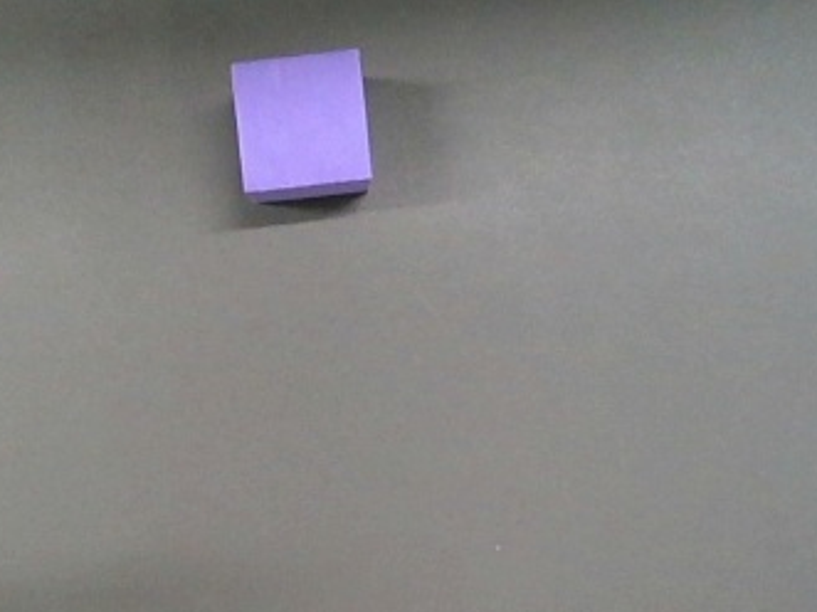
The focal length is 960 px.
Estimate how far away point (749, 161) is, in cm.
50.3
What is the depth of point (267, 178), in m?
0.460
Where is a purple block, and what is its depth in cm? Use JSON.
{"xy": [299, 104], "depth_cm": 45.3}
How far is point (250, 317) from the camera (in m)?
0.522
